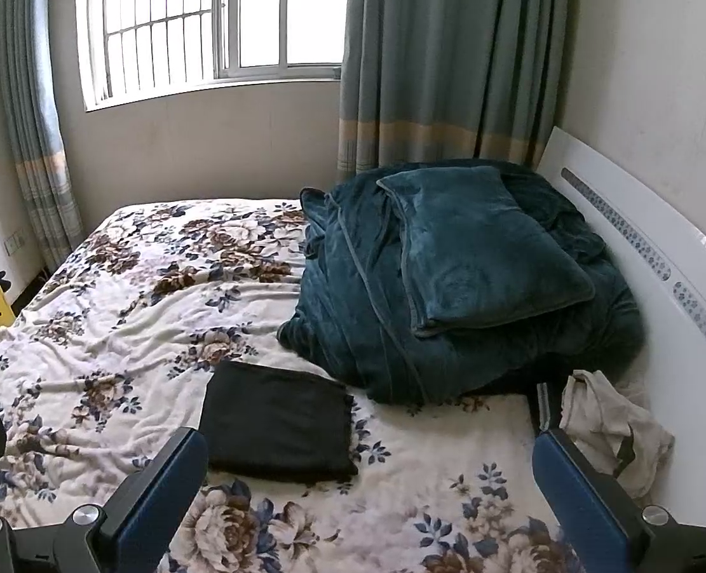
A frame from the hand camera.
Any idea how far the surface at (79, 169) is from the surface at (565, 113)?
Answer: 2.81 meters
Work out how far the surface at (110, 61) is from the camera's viewpoint.
Answer: 1.85 meters
Compared with the surface at (79, 169), is the surface at (565, 113) closer to the camera?
Answer: Yes
depth from camera for the surface at (204, 322)
Answer: 1.20 meters
Report the depth value at the surface at (387, 78).
Answer: 1.71 meters
Estimate the camera's range to the surface at (352, 87).
Answer: 1.78 meters
